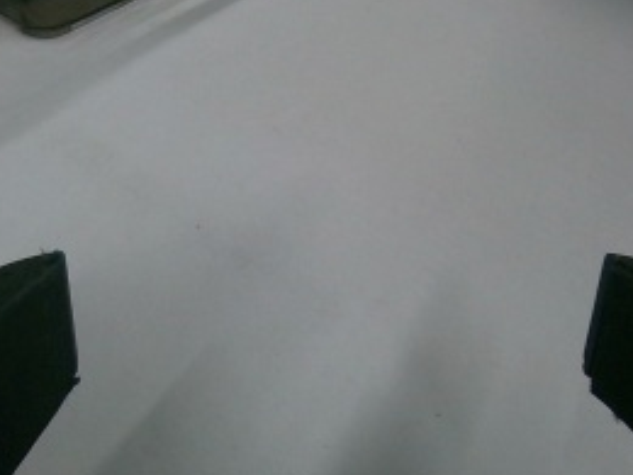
(1) How much farther into the scene does the spot at pixel (490,69) lie than the spot at pixel (480,442) in inches?
Solution: The spot at pixel (490,69) is more remote from the camera than the spot at pixel (480,442) by 4.3 inches.
(2) please estimate depth for the spot at pixel (619,64)
(in inches)
Solution: The depth at the spot at pixel (619,64) is 10.5 inches.
(3) how far away is the spot at pixel (166,210) from the camera in this shot
(in inches)
Solution: The spot at pixel (166,210) lies at roughly 6.0 inches from the camera.
(4) Find the distance between the spot at pixel (13,235) and the camera. (in inches)
Solution: From the look of it, the spot at pixel (13,235) is 5.4 inches from the camera.
(5) In the actual world, the spot at pixel (166,210) is how far from the spot at pixel (490,69) in inches?
Solution: Taking depth into account, the spot at pixel (166,210) and the spot at pixel (490,69) are 6.4 inches apart.
(6) Find out if the spot at pixel (1,196) is farther than 10 inches from the camera
Solution: No
(7) need distance the spot at pixel (480,442) to the spot at pixel (619,64)
(in inches)
Solution: The 3D distance between the spot at pixel (480,442) and the spot at pixel (619,64) comes to 8.7 inches.
